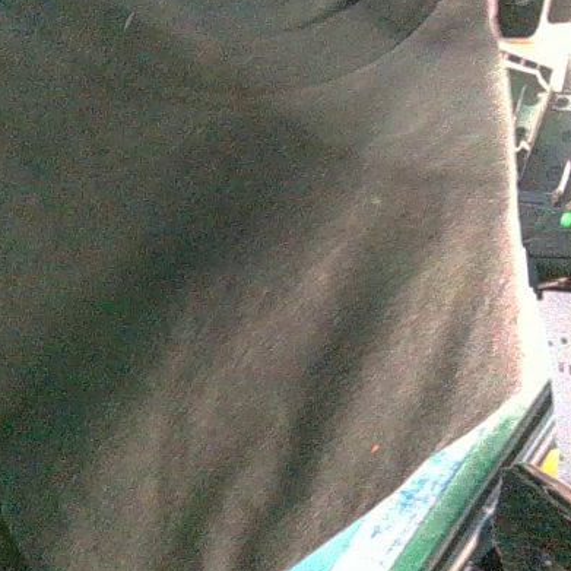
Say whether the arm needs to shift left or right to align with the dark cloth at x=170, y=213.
Left.
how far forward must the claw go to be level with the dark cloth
Approximately 12 centimetres.
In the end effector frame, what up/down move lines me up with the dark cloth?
Up: 1 centimetre.
